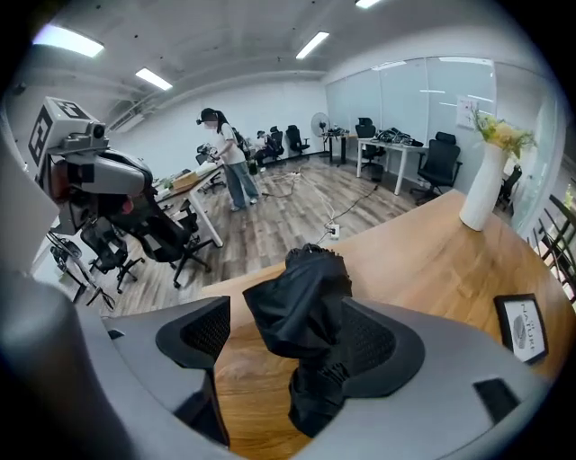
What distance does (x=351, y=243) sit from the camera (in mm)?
280

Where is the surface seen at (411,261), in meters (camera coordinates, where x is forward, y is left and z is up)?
(0.213, -0.246, -0.062)

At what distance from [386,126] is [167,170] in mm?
6076

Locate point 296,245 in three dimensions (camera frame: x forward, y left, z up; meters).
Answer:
(1.357, -0.088, -0.151)

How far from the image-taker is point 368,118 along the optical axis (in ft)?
6.520

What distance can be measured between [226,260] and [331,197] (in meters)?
1.694

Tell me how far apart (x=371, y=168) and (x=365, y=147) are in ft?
1.702

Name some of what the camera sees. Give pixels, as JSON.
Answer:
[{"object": "umbrella", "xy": [305, 287]}]

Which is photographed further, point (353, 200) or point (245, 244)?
point (353, 200)

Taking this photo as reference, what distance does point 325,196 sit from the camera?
2058 mm

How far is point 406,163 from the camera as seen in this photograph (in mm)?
2106

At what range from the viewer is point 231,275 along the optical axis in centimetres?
120.3

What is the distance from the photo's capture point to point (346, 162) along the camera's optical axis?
3.410 meters

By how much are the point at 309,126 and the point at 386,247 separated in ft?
16.255

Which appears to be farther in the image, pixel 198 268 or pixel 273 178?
pixel 273 178

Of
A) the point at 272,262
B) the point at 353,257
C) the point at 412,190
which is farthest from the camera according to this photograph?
the point at 412,190

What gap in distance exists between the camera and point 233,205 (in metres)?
2.262

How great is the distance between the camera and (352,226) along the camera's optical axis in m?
1.445
